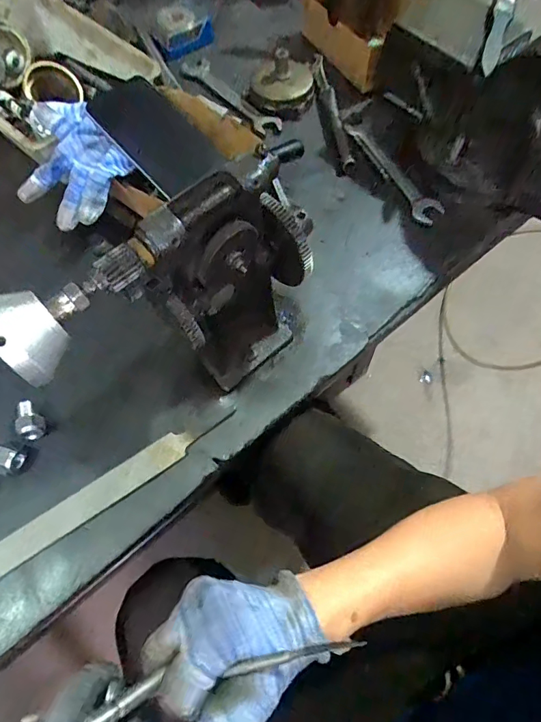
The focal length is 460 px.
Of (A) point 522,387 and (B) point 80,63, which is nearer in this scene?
(B) point 80,63

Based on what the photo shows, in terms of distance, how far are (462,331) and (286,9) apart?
2.808 ft

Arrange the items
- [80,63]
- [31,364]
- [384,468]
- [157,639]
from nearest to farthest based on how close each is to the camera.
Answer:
[31,364], [157,639], [384,468], [80,63]

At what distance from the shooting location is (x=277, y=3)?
643 millimetres

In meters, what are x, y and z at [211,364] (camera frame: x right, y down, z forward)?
(-0.052, 0.003, 0.402)

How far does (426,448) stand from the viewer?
3.183 feet

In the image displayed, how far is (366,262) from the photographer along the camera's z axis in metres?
0.469

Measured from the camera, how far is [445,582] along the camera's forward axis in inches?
13.57

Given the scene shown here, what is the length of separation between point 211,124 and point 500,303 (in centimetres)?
89.7

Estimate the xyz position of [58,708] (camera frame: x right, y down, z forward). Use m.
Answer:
(-0.118, 0.193, 0.256)

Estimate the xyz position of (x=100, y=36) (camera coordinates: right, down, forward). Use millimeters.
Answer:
(-196, -373, 529)

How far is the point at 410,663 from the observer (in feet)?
1.251

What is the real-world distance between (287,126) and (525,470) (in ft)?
2.660

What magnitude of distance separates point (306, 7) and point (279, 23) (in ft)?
0.276

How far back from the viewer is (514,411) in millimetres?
1014

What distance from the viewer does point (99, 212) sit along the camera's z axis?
0.445 m

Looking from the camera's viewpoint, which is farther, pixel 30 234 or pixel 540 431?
pixel 540 431

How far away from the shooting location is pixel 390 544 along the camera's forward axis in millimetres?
357

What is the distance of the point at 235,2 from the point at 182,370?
25.51 inches

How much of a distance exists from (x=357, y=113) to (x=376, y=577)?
52.2 cm

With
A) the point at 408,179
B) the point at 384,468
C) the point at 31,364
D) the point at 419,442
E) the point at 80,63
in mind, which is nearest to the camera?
the point at 31,364

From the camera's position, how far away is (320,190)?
526mm

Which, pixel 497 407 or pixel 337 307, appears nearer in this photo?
pixel 337 307
